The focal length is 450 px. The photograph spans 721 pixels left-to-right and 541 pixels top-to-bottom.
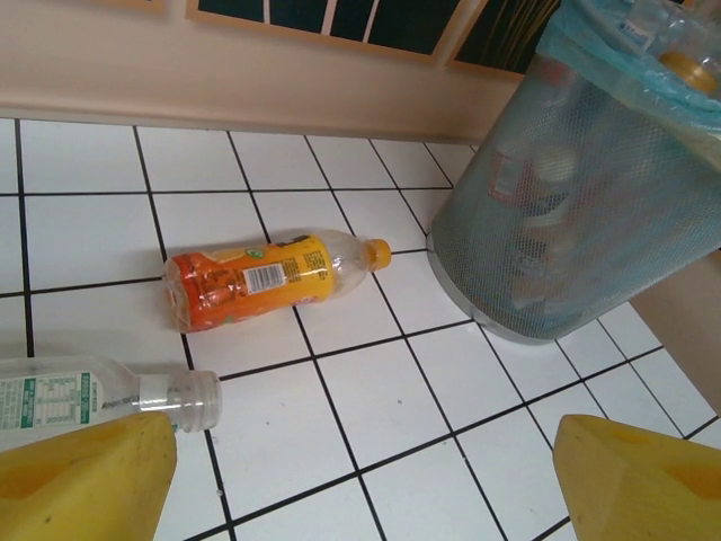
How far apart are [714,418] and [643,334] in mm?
124

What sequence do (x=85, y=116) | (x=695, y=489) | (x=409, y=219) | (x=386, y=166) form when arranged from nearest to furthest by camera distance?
(x=695, y=489)
(x=85, y=116)
(x=409, y=219)
(x=386, y=166)

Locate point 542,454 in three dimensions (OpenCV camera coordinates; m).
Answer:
(0.173, 0.171, 0.416)

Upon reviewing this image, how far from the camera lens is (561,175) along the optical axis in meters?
0.38

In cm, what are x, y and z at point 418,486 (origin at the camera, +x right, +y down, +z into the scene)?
(4.8, 17.0, 35.3)

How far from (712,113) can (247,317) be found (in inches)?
13.88

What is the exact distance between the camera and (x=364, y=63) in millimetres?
572

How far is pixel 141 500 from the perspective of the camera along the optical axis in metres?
0.08

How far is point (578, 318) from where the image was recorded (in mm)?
454

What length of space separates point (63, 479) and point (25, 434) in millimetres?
214

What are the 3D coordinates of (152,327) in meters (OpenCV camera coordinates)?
(-0.161, 0.043, 0.348)

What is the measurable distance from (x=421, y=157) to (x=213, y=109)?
0.961 ft

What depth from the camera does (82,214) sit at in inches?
15.09

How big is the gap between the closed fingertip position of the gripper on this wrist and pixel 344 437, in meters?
0.28

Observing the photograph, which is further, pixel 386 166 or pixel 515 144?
pixel 386 166

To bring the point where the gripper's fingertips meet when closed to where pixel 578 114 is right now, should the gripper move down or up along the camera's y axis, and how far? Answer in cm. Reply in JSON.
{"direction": "up", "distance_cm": 15.8}

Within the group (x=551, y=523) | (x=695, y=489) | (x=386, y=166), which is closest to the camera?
(x=695, y=489)

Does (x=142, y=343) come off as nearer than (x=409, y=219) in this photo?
Yes

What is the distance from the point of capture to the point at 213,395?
0.966 feet

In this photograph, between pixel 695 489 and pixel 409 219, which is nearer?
pixel 695 489

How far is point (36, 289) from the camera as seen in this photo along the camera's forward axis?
13.03 inches

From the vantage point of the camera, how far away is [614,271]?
0.39 metres

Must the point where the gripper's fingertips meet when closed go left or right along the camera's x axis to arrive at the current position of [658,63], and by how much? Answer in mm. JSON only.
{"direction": "right", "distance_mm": 199}

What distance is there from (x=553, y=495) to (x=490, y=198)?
0.28 metres

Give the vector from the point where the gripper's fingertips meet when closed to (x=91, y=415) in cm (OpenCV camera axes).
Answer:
(-15.0, 4.5, 15.3)

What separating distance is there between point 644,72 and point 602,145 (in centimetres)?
5.7

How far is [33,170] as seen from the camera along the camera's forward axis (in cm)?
39.0
